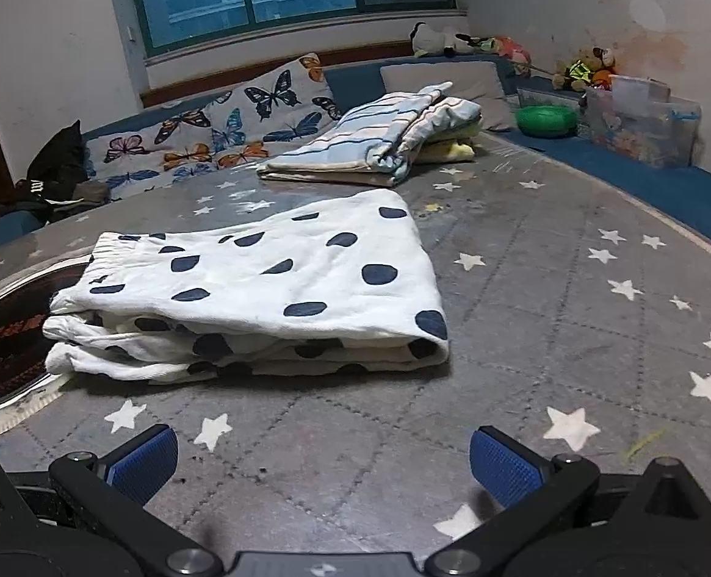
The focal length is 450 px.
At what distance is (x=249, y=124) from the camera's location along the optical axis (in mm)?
1887

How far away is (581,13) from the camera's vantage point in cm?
169.8

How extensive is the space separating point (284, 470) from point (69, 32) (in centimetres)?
241.8

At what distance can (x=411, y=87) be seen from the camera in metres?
2.02

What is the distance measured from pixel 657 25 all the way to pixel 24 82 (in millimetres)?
2907

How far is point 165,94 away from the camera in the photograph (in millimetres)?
2164

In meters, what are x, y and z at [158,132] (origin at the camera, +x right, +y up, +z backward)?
(-0.863, 0.715, -1.816)

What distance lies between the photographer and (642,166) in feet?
4.46

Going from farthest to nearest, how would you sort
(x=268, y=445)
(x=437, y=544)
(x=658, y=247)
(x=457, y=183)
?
(x=457, y=183), (x=658, y=247), (x=268, y=445), (x=437, y=544)

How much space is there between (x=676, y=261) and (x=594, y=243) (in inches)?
2.80

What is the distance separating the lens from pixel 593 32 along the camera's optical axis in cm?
168.2

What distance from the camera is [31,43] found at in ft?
5.22

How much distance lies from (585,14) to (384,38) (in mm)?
1281

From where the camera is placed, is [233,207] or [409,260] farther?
[233,207]

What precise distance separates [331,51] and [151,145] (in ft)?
3.86

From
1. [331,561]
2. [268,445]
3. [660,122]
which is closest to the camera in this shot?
[331,561]

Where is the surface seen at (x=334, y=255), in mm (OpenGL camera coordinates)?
(-13, 21, -282)

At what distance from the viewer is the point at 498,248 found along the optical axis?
1.087 feet

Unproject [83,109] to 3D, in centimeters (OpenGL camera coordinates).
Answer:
(-134.5, 93.3, -186.6)

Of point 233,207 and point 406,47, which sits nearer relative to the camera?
point 233,207

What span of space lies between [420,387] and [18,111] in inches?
98.67

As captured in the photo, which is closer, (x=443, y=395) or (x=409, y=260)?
(x=443, y=395)

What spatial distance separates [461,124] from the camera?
51.6cm
